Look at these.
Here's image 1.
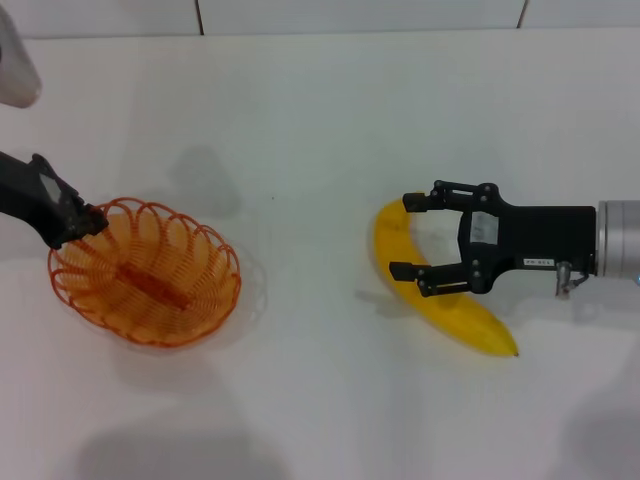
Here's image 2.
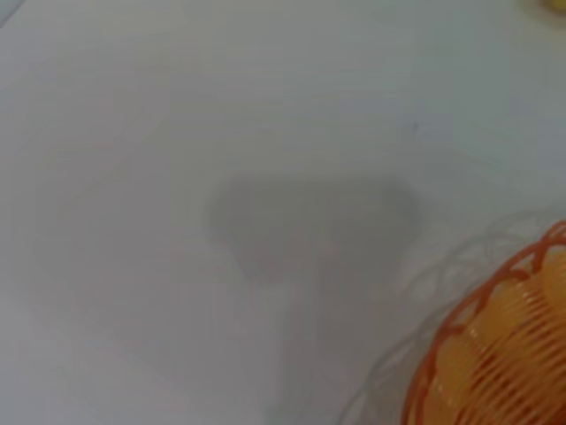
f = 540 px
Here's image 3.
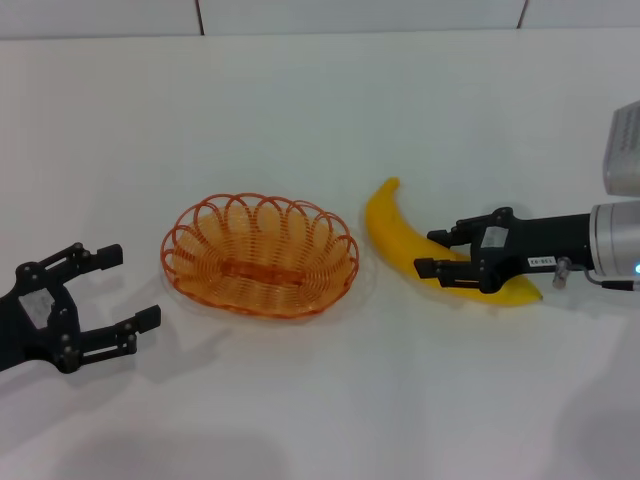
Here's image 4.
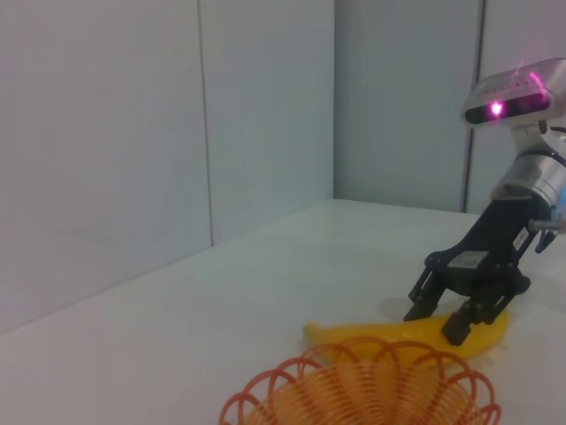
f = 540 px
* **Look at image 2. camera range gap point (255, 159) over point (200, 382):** 5.2 cm.
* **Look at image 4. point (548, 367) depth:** 42.5 cm.
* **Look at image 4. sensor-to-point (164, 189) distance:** 63.5 cm.
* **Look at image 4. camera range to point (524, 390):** 39.4 cm.
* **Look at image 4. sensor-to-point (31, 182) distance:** 49.2 cm.
